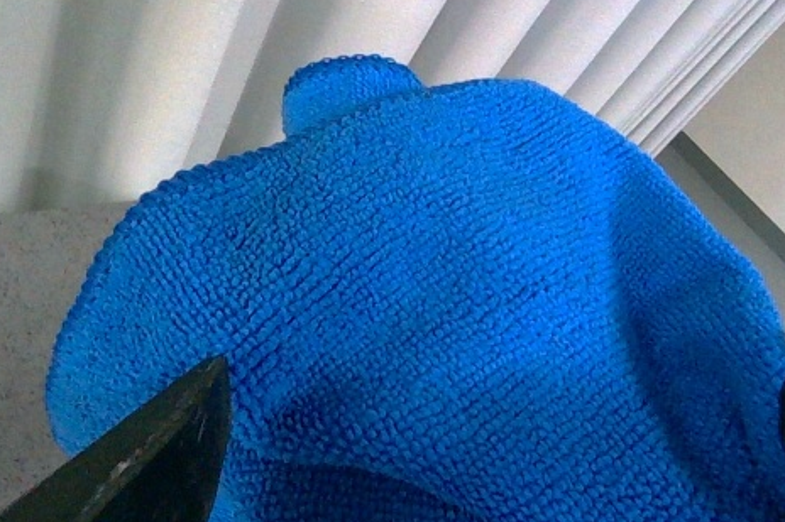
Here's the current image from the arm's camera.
The gap between the jaw tips and the towel near column 457, row 318 is about 1.7 centimeters.
